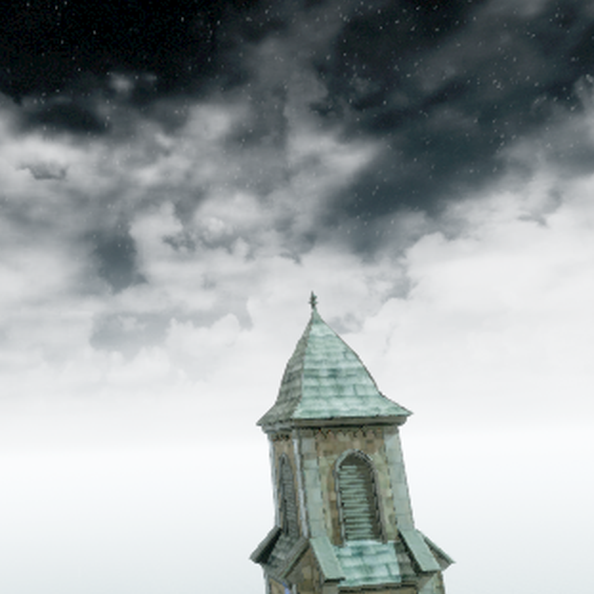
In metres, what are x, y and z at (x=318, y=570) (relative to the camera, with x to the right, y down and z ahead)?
(0.37, 11.33, 27.28)

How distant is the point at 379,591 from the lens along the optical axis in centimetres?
2788

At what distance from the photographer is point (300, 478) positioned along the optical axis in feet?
95.4

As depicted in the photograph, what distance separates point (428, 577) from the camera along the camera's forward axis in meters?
28.8

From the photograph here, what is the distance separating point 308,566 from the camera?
2803 centimetres

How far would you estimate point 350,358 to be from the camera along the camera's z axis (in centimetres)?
3203

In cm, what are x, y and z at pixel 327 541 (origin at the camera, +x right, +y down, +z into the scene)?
(80, 1055, 2826)

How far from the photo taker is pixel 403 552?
95.7 ft

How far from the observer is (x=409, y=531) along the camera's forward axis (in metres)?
29.8

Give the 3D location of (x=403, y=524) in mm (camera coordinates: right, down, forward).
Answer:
(4140, 10124, 29823)

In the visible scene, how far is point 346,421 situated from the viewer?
29864 millimetres

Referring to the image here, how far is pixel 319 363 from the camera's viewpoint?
103ft
